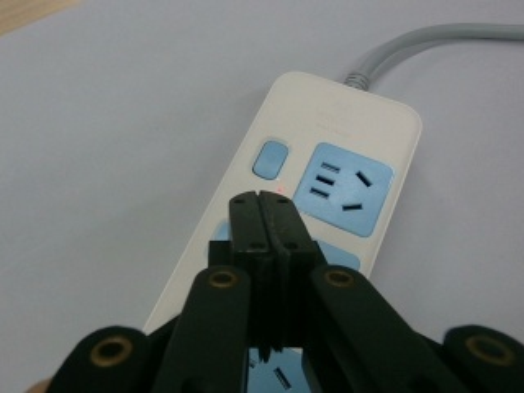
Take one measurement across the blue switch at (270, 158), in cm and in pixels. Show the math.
Real size ~ 1.8 cm
Endpoints: (261, 177), (279, 142)
Size in pixels = sqrt((279 - 261)**2 + (177 - 142)**2) = 39 px
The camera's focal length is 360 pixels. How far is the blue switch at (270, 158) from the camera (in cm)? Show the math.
Depth = focal length * real size / size in pixels = 360 * 1.8 / 39 = 16.6 cm
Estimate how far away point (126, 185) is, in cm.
19.4
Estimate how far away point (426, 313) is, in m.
0.154
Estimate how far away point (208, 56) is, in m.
0.221
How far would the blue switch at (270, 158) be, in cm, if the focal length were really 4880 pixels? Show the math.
Depth = focal length * real size / size in pixels = 4880 * 1.8 / 39 = 225.2 cm
